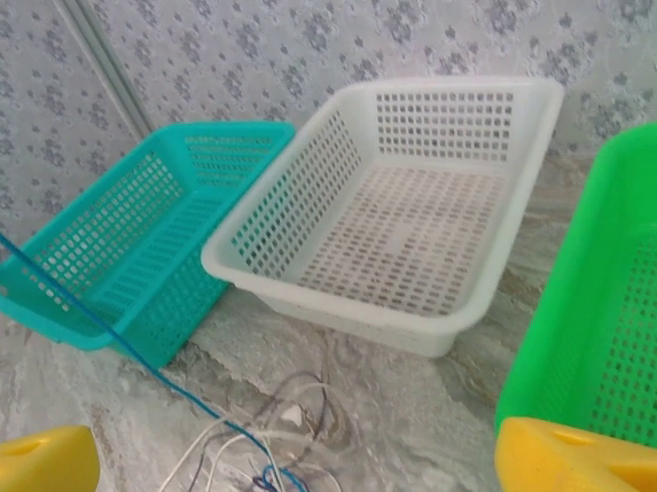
1. Which way should I jog the tool to line it up with the green plastic basket near (584, 371), left or right? Reply in plain English.
Aligning the TCP with the green plastic basket near (584, 371) requires a shift to the right.
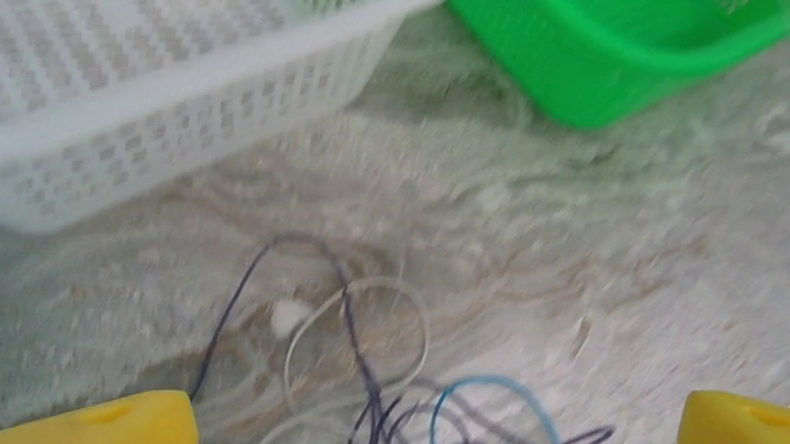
2. Which way should I jog the tool to line it up with the white basket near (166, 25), left or right? Reply in plain English.
Aligning the TCP with the white basket requires a shift to the left.
